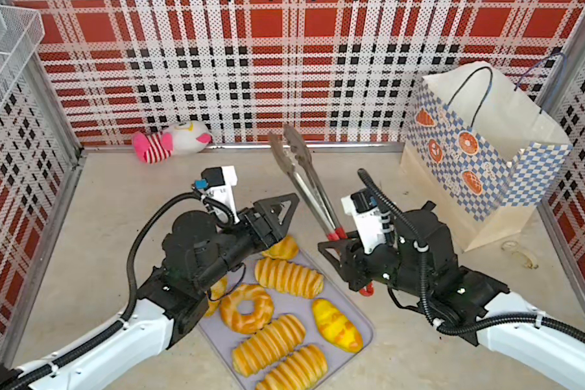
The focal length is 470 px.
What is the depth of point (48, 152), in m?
1.177
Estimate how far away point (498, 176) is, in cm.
86.8
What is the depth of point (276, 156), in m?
0.763
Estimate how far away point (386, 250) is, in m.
0.694
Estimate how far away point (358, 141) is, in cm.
128.1
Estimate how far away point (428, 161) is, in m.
1.050
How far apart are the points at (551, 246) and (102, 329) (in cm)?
95.6
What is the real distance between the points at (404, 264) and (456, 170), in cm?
40.4
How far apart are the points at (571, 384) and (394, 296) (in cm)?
25.7
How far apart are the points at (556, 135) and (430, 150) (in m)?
0.234
